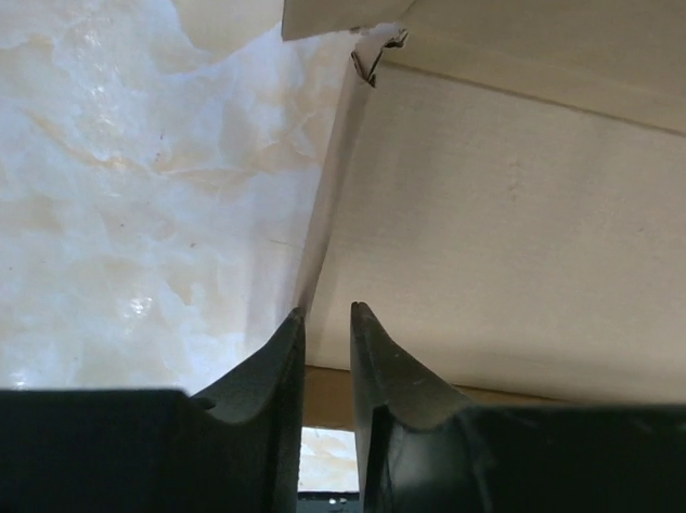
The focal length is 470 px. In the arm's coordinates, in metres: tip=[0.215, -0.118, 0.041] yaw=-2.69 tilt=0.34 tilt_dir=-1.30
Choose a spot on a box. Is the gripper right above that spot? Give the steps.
Box: pixel (547, 220)
Going straight down, the gripper lands at: (325, 263)
Error right in the picture ~ 0.082 m
Error up in the picture ~ 0.017 m
Picture right, in the arm's axes = (cos(yaw), sin(yaw)) = (cos(-2.69), sin(-2.69)) = (-0.900, -0.436)
Picture up, in the arm's axes = (-sin(yaw), cos(yaw)) = (0.436, -0.900)
Move = error right * picture right + error up * picture up = 0.082 * (-0.900, -0.436) + 0.017 * (0.436, -0.900) = (-0.066, -0.051) m
New position = tip + move = (0.215, -0.118) + (-0.066, -0.051) = (0.149, -0.169) m
Distance to move = sqrt((-0.066)**2 + (-0.051)**2) = 0.083 m
Lined up (within 0.02 m)? 0.083 >= 0.02, so no
